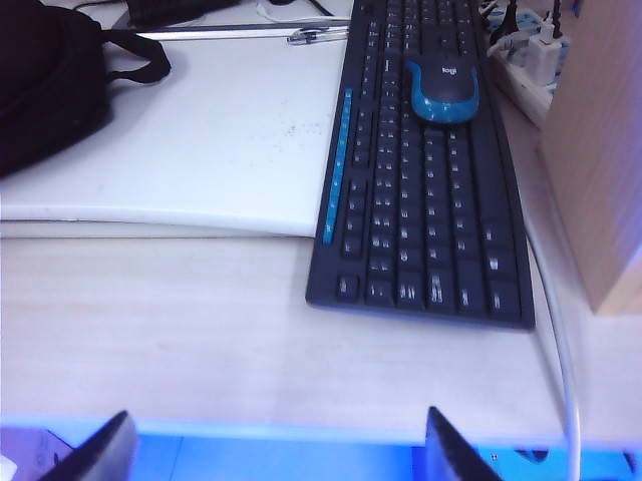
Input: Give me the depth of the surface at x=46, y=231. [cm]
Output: 43 cm
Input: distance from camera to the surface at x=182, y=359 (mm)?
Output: 344 mm
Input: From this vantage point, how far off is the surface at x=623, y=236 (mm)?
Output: 300 mm
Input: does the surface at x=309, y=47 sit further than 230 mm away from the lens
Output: yes
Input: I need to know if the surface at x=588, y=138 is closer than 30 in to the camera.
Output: yes
